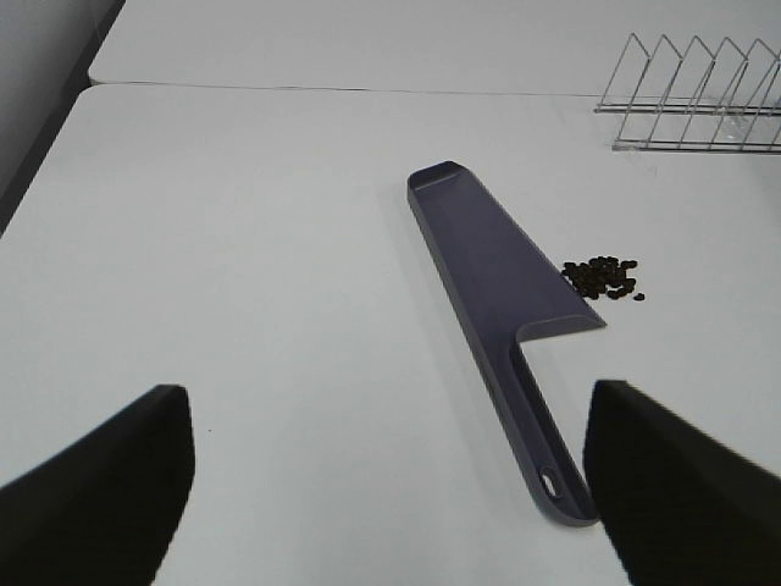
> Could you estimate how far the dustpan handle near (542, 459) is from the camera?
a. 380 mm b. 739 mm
a.
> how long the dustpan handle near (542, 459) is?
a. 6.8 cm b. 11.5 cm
b.
